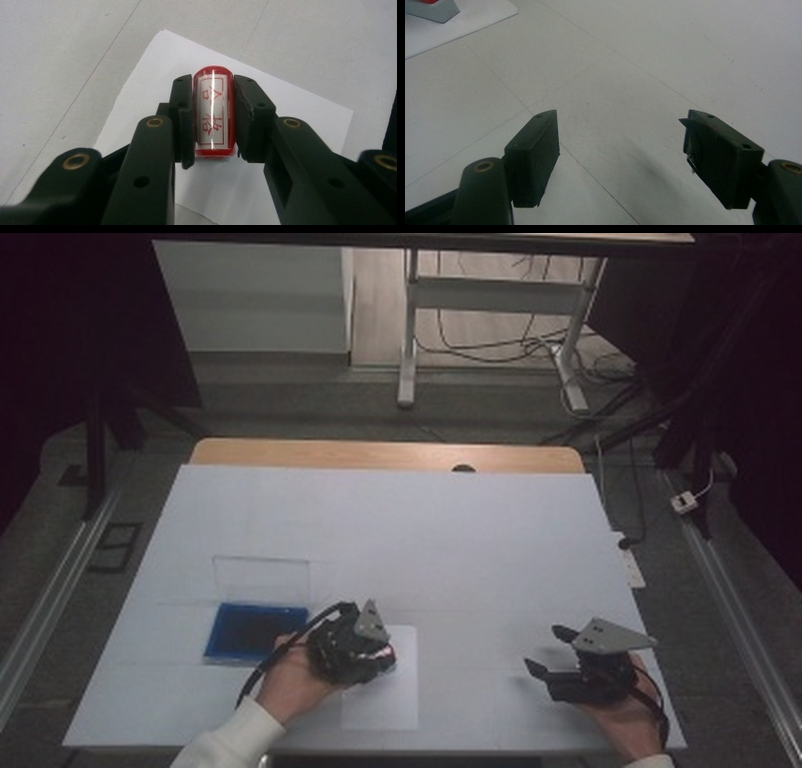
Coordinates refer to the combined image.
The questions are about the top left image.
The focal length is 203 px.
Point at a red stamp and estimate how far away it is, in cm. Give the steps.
Position in the image: (212, 113)
Edge pixels: (212, 66), (215, 156)
Span in pixels = √((215 - 212)² + (156 - 66)²) = 90 px
Physical span ≈ 4.8 cm
Distance from the camera = focal length × physical span / span in pixels = 203 × 4.8 / 90 = 10.8 cm
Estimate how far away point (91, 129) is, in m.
0.135
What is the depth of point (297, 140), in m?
0.070
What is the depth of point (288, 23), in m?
0.153
